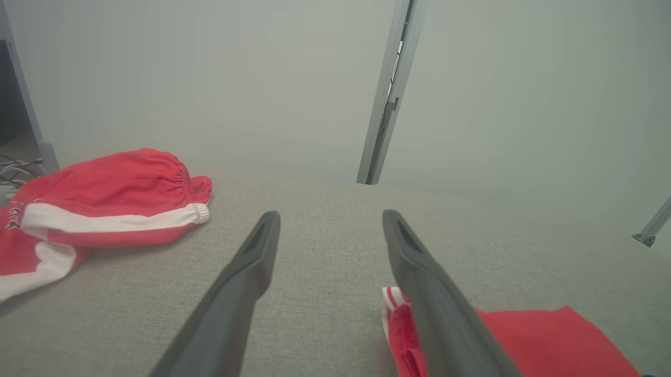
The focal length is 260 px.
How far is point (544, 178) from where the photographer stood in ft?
2.526

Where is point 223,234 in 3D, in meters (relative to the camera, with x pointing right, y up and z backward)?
(-0.121, -0.037, -0.278)

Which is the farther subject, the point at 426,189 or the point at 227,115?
the point at 426,189

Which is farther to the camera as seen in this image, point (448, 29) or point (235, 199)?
point (448, 29)

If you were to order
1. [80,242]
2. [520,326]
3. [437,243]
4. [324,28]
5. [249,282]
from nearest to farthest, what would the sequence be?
[249,282] → [520,326] → [80,242] → [437,243] → [324,28]

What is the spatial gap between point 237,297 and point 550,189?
100.7 cm

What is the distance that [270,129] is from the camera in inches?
27.55

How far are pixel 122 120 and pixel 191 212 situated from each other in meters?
0.649

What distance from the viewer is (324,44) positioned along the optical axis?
23.74 inches

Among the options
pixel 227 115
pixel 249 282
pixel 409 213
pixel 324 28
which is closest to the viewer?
pixel 249 282

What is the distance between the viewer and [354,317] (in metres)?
0.215

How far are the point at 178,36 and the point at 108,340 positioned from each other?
680 millimetres

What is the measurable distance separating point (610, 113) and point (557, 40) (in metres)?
0.282

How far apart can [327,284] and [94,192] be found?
243mm

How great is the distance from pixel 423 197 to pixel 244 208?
29.9cm

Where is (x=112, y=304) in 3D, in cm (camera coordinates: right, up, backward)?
(-17.2, -8.0, -19.1)

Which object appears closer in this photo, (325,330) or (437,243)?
(325,330)

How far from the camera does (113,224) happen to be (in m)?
0.225

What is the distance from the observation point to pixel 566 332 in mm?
183

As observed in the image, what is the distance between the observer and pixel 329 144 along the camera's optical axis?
0.720 meters

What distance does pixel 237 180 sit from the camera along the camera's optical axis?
39.9cm

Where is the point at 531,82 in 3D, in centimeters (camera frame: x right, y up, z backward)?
(50.8, 30.6, -64.3)

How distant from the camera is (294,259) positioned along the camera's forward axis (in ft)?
0.851
